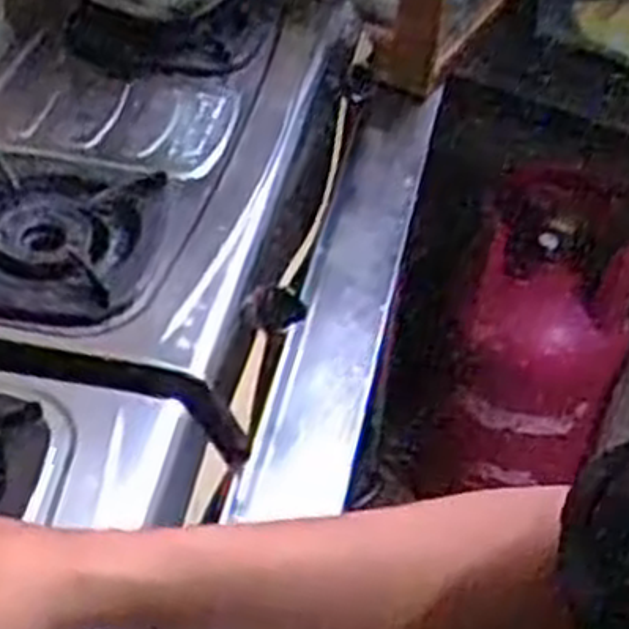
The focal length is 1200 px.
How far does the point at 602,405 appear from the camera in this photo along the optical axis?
181.6 centimetres

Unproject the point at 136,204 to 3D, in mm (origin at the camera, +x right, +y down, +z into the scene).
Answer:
(-166, -102, 1119)

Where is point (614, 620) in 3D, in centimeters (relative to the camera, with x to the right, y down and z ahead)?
(12.8, 13.1, 50.9)

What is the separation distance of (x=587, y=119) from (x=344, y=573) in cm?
129.6

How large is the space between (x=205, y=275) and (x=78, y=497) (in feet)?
0.84

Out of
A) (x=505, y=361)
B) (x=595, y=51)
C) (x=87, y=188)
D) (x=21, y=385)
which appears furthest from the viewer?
(x=505, y=361)

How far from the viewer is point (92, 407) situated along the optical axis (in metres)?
0.92

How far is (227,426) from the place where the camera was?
38.73 inches

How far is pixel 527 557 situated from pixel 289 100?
0.95 meters

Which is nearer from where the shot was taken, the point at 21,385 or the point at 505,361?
the point at 21,385

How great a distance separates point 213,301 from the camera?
104.9cm

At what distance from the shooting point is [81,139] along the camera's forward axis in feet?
3.94

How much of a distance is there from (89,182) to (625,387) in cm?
94.0

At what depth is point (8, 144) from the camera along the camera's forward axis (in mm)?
1159

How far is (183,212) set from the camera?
1.15 meters

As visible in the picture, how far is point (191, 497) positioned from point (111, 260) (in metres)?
0.24

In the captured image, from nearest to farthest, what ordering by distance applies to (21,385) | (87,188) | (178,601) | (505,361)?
(178,601)
(21,385)
(87,188)
(505,361)

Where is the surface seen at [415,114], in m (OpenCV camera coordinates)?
(0.129, -0.256, 1.544)

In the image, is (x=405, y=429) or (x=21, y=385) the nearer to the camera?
(x=21, y=385)

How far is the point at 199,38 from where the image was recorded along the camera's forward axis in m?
1.35

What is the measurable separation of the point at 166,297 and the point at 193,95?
0.34 meters

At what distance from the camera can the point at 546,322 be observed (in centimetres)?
179.6
